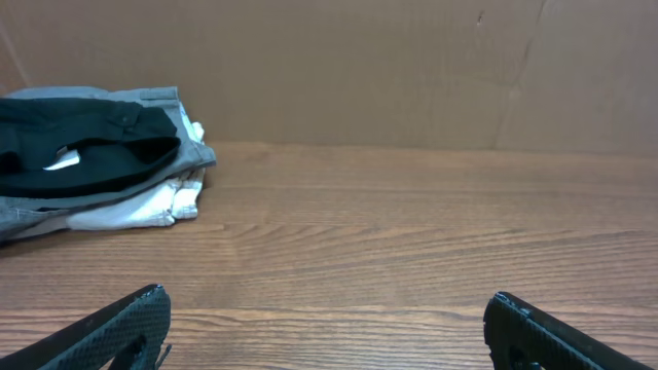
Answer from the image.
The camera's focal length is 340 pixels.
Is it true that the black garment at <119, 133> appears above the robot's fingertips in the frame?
Yes
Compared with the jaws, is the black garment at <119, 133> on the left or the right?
Left
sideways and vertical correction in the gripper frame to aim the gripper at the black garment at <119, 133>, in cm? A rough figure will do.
Left 24 cm / down 4 cm
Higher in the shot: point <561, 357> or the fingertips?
The fingertips
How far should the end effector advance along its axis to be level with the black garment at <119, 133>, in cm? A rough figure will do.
29 cm
